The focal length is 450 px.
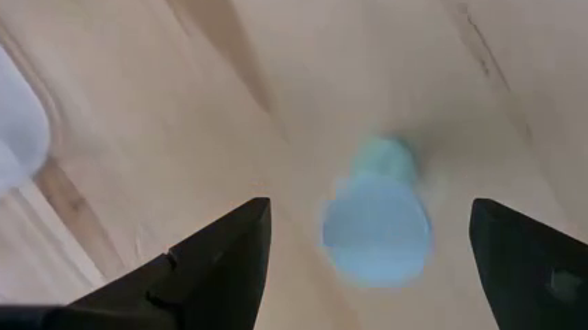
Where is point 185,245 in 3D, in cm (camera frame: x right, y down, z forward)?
(-1.9, 1.4, 8.1)

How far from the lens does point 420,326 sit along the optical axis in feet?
0.64

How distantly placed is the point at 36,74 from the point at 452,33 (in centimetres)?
17.4

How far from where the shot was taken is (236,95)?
7.24 inches

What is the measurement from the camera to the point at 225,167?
0.19 m

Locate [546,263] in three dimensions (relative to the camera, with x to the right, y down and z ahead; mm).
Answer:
(42, 17, 71)

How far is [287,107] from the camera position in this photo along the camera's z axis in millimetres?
181

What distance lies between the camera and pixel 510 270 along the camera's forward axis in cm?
8.3

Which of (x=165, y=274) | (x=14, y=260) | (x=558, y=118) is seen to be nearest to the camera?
(x=165, y=274)

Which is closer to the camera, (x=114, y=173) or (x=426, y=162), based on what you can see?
(x=426, y=162)

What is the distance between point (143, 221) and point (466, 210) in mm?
142

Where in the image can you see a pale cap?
(376,226)

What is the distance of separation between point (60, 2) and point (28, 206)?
95mm

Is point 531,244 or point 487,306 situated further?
point 487,306

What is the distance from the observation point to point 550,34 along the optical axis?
15.3 cm

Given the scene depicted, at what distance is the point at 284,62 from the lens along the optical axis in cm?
17.6

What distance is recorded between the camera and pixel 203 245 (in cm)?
8.1

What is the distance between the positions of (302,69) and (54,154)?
118 millimetres
